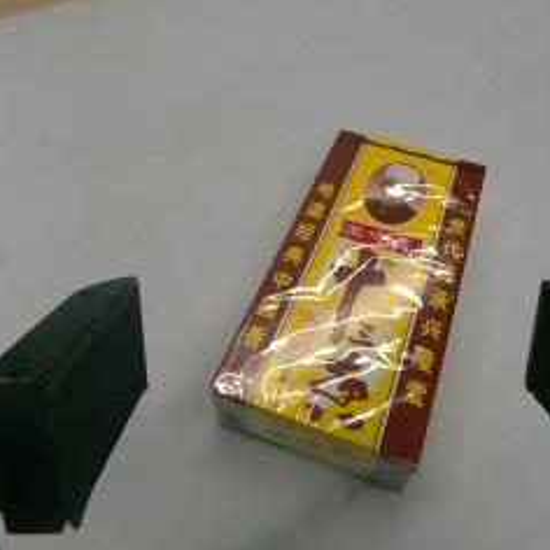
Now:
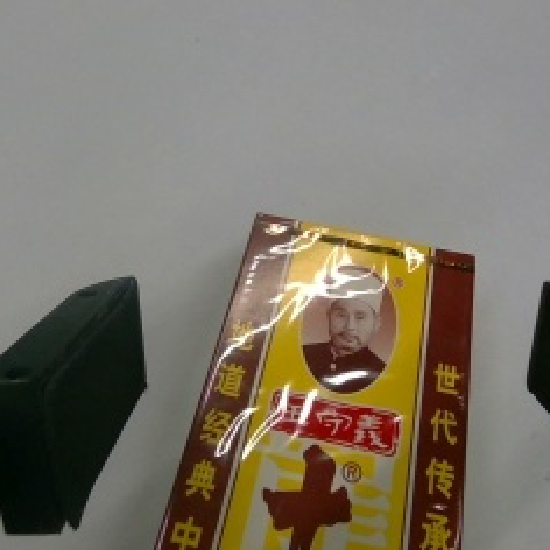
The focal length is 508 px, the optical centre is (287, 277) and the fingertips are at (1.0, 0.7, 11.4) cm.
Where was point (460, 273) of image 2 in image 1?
[475, 173]
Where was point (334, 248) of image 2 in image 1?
[390, 153]
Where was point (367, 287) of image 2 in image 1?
[408, 177]
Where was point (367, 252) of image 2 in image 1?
[411, 156]
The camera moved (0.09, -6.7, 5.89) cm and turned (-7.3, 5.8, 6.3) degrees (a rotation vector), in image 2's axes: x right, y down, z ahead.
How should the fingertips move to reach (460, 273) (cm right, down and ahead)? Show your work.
Same point in image 1: (475, 173)
Lens distortion: small
Without the rotation = (475, 173) rotated by (7.3, -5.8, -6.3) degrees = (408, 90)
Parallax in y = 90 - 273 = -183 px
Pixels from centre = 90 - 277 = -187 px
Depth = (focal length * move down - pixels from centre * move ahead) / parallax = (508 * (-6.7) - (-187) * 5.89) / (-183) = (-3403.6 - (-1101.43)) / (-183) = -2302.17 / (-183) = 12.6 cm
Right of the camera = (x - centre x) * depth / focal length = (460 - 287) * 12.6 / 508 = 4.3 cm
Down from the camera = (y - centre y) * depth / focal length = (273 - 277) * 12.6 / 508 = -0.1 cm
Offset = (right, down, depth) - fingertips = (4.3, -0.1, 12.6) - (1.0, 0.7, 11.4) = (3.3, -0.8, 1.2) cm
Between the fingers? maybe
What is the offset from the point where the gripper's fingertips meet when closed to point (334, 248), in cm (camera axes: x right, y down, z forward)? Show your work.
Same point in image 1: (390, 153)
Lens distortion: small
Without the rotation = (390, 153) rotated by (7.3, -5.8, -6.3) degrees = (322, 76)
Parallax in y = 76 - 248 = -172 px
Pixels from centre = 76 - 277 = -201 px
Depth = (focal length * move down - pixels from centre * move ahead) / parallax = (508 * (-6.7) - (-201) * 5.89) / (-172) = (-3403.6 - (-1183.89)) / (-172) = -2219.71 / (-172) = 12.9 cm
Right of the camera = (x - centre x) * depth / focal length = (334 - 287) * 12.9 / 508 = 1.2 cm
Down from the camera = (y - centre y) * depth / focal length = (248 - 277) * 12.9 / 508 = -0.7 cm
Offset = (right, down, depth) - fingertips = (1.2, -0.7, 12.9) - (1.0, 0.7, 11.4) = (0.2, -1.4, 1.5) cm
Between the fingers? no
